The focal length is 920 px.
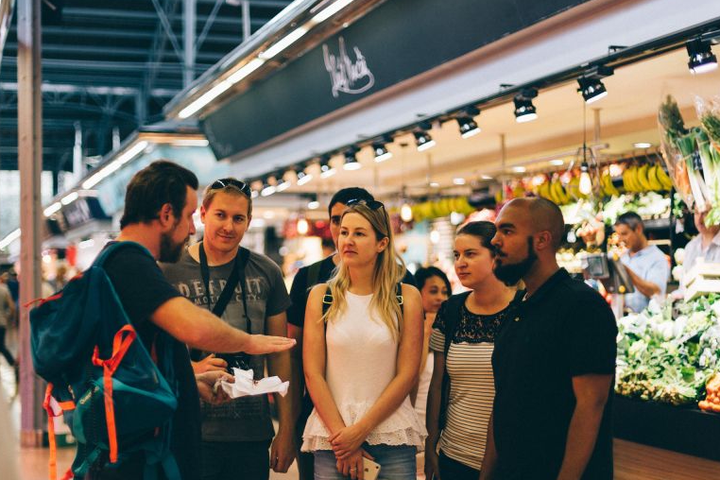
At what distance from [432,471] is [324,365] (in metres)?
0.59

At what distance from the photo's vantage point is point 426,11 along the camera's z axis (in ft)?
23.4

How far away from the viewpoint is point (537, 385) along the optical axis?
2653mm

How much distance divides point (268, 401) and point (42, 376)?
1112 mm

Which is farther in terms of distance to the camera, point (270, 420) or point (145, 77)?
point (145, 77)

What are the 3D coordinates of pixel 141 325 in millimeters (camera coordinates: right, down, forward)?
(-577, 226, 2406)

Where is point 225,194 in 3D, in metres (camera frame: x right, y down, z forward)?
(-0.48, -0.16, 3.29)

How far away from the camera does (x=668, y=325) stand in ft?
16.8

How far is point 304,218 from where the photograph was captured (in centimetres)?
1403

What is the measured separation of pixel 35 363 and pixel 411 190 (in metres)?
12.8

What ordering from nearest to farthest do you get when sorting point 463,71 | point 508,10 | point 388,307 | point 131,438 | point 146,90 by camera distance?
point 131,438
point 388,307
point 508,10
point 463,71
point 146,90

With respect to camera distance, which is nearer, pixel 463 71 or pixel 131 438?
pixel 131 438

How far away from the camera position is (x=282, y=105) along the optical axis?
10.9 meters

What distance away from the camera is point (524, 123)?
828cm

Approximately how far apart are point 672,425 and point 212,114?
1024 centimetres

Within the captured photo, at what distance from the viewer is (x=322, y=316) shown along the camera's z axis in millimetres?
3263

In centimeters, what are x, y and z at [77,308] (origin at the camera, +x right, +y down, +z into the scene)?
(-71, 17, 229)

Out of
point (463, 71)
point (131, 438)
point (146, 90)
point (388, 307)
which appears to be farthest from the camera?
point (146, 90)

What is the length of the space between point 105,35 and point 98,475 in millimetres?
20436

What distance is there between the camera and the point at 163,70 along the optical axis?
75.6ft

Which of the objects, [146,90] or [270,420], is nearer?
[270,420]

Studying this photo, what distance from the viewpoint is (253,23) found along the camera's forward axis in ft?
69.5

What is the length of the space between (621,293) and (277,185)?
19.7ft
